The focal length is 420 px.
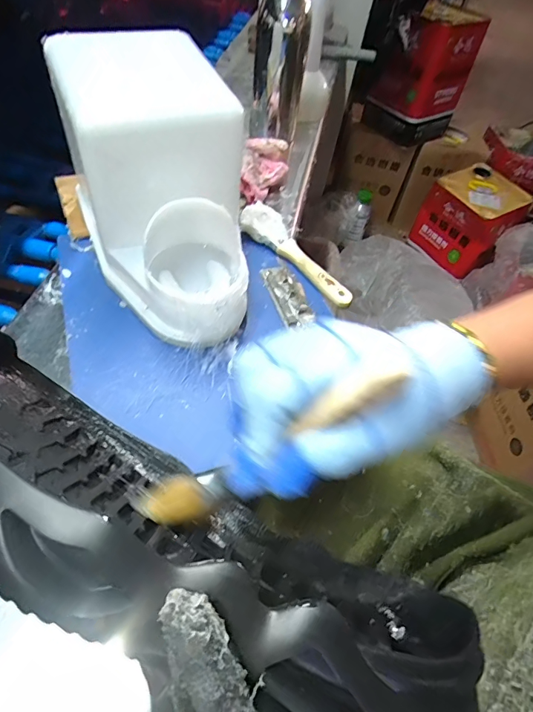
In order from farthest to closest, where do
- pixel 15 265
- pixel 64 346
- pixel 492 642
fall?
pixel 15 265
pixel 64 346
pixel 492 642

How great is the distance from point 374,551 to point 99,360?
303 mm

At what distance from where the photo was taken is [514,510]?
40.2 cm

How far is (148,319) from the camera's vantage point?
0.39 meters

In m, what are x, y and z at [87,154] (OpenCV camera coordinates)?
(-0.135, -0.152, 0.314)

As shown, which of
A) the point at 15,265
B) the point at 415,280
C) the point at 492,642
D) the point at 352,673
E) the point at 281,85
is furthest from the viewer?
the point at 415,280

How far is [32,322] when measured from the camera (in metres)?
0.39

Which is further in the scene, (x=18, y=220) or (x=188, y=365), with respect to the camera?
(x=18, y=220)

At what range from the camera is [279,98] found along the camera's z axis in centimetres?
61.8

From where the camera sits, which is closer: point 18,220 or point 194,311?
point 194,311

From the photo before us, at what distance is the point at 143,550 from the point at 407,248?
45.51 inches

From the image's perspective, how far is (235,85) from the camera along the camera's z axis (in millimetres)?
809

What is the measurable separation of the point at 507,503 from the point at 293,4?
0.64 meters

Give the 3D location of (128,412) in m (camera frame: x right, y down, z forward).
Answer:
(-0.113, 0.047, 0.343)

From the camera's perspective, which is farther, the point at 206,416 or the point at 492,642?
the point at 206,416

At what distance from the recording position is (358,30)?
1.01 metres

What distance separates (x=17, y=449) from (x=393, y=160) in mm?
1721

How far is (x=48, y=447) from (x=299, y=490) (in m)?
0.15

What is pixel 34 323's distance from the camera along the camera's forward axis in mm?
390

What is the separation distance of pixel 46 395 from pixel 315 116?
0.71m

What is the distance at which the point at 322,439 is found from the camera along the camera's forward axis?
193 mm

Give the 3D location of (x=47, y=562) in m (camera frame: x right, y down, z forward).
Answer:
(-0.085, 0.080, 0.161)

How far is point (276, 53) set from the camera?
568mm
